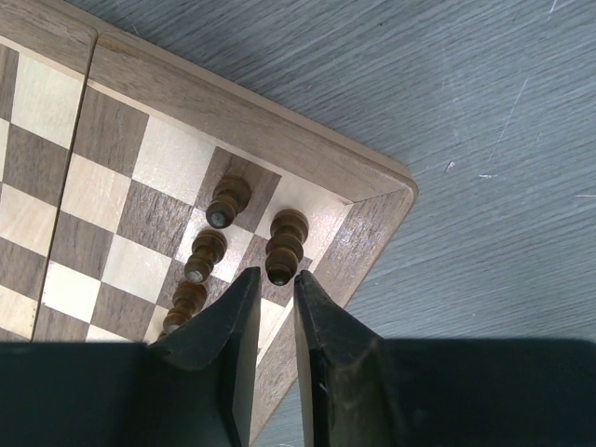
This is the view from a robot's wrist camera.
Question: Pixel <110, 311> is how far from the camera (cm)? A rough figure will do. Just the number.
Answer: 21

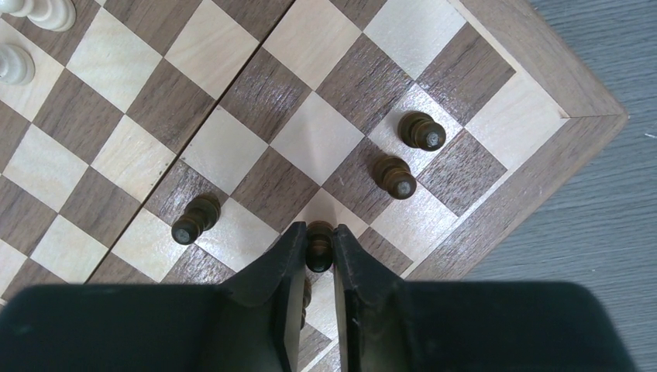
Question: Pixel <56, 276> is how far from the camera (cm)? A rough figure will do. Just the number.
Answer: 17

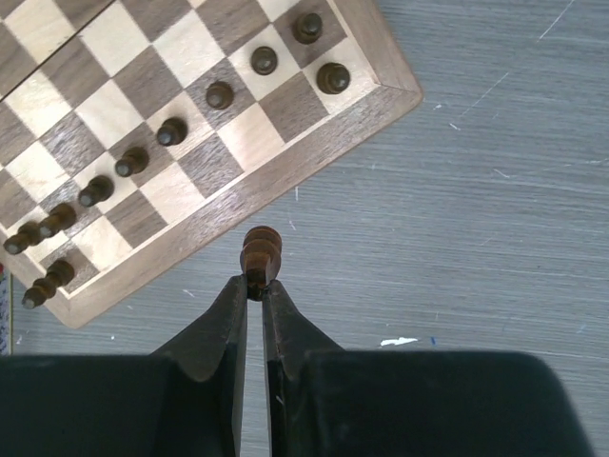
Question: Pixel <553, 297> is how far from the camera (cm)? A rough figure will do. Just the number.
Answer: 33

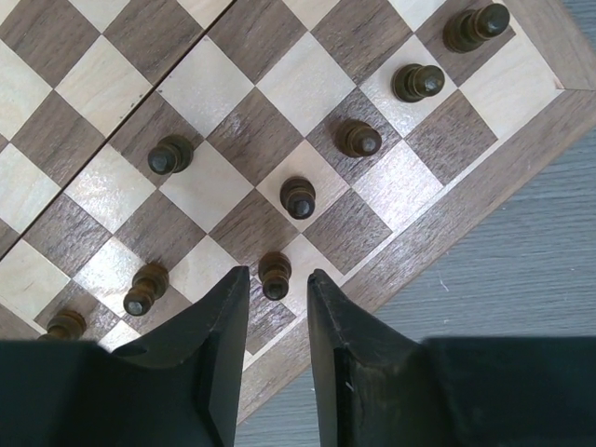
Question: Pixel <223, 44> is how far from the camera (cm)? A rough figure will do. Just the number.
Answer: 16

